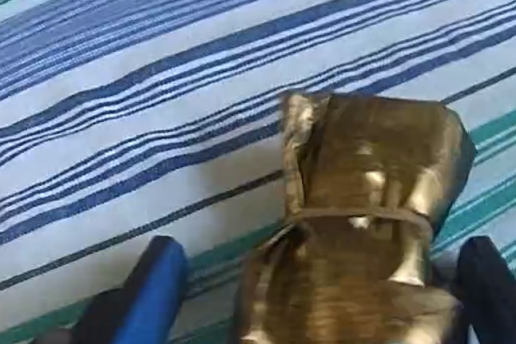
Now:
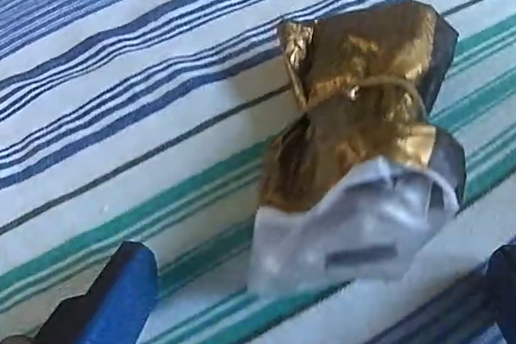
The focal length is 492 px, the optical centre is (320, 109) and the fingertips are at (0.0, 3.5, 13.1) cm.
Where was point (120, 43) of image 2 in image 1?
[100, 108]
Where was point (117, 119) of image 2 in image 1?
[88, 195]
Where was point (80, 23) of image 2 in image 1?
[65, 77]
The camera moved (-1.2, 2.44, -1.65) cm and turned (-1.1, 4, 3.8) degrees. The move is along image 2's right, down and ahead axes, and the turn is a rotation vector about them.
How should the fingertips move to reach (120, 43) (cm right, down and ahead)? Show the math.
Same point in image 1: (100, 108)
Lens distortion: noticeable, but triangulation still works here
Corrected for the turn = (100, 108) rotated by (1.1, -4, -3.8) degrees = (58, 115)
Parallax in y = 115 - 43 = 72 px
Pixels from centre = 115 - 109 = 6 px
Depth = (focal length * move down - pixels from centre * move ahead) / parallax = (492 * 2.44 - 6 * (-1.65)) / 72 = (1200.48 - (-9.9)) / 72 = 1210.38 / 72 = 16.8 cm
Right of the camera ~ -7.3 cm
Down from the camera ~ -2.4 cm
From the fingertips = (right, down, depth) - fingertips = (-7.3, -2.4, 16.8) - (0.0, 3.5, 13.1) = (-7.3, -5.9, 3.7) cm
Between the fingers? no
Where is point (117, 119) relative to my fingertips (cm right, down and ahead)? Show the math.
Same point in image 1: (88, 195)
Lens distortion: too large to triangulate
Estimated depth ~ 14.4 cm
Right of the camera ~ -6.3 cm
Down from the camera ~ 0.3 cm
From the fingertips = (right, down, depth) - fingertips = (-6.3, 0.3, 14.4) - (0.0, 3.5, 13.1) = (-6.3, -3.2, 1.3) cm
Between the fingers? no
